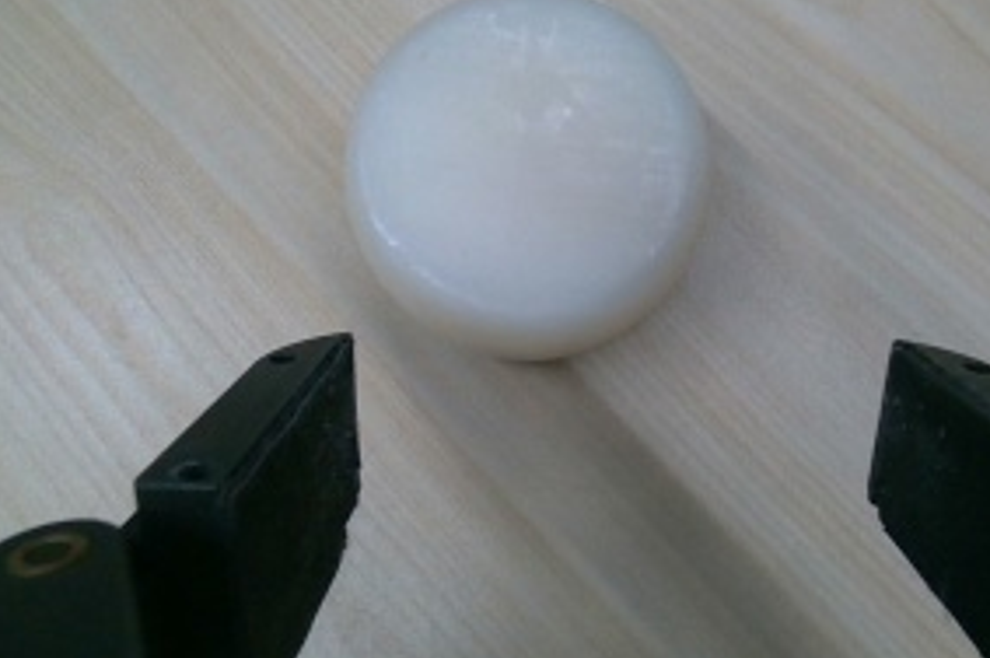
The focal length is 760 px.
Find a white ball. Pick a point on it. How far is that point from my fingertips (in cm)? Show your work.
Where the fingertips would meet: at (601, 369), depth ≈ 11.2 cm
White ball: at (529, 145), depth ≈ 12.9 cm
Forward = object depth - fingertip depth = 12.9 - 11.2 = 1.7 cm
Right of the fingertips ≈ -1.1 cm
Down from the fingertips ≈ -3.7 cm
Total distance = √(forward² + right² + down²) = √(1.7² + (-1.1)² + (-3.7)²) = 4.2 cm
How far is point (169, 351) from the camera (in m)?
0.161
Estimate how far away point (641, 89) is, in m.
0.132
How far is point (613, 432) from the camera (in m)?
0.156
